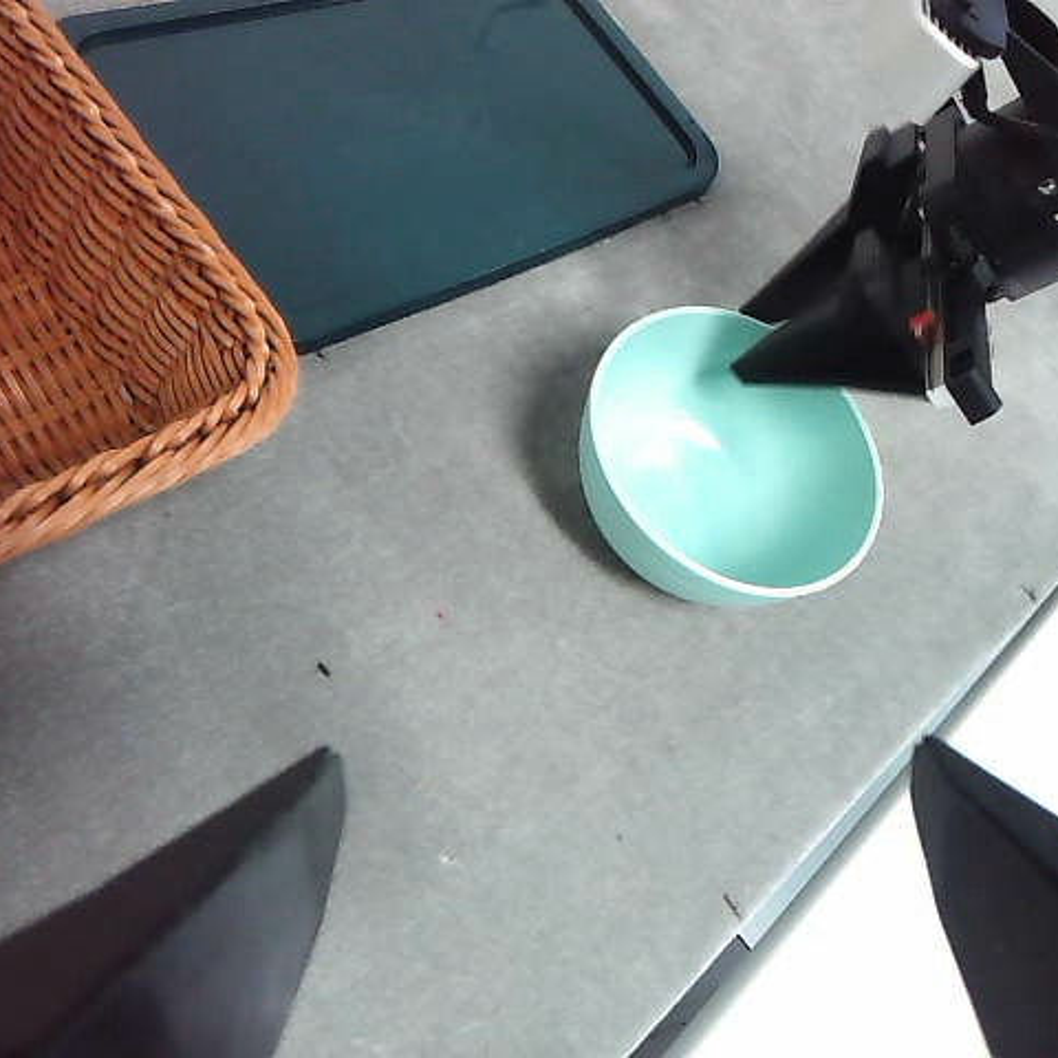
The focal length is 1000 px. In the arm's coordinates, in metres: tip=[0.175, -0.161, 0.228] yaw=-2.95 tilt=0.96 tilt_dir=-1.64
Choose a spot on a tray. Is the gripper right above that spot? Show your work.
Tray: at (384, 144)
Spot straight below the gripper: (388, 995)
Error right in the picture ≈ -0.045 m
Error up in the picture ≈ 0.328 m
Picture right, in the arm's axes = (cos(yaw), sin(yaw)) = (cos(-2.95), sin(-2.95)) = (-0.982, -0.190)
Picture up, in the arm's axes = (-sin(yaw), cos(yaw)) = (0.190, -0.982)
Move = error right × picture right + error up × picture up = -0.045 × (-0.982, -0.190) + 0.328 × (0.190, -0.982) = (0.107, -0.314) m
New position = tip + move = (0.175, -0.161) + (0.107, -0.314) = (0.282, -0.475) m
Length of the move = √(0.107² + (-0.314)²) = 0.332 m
Lined up (within 0.02 m)? 0.332 ≥ 0.02, so no
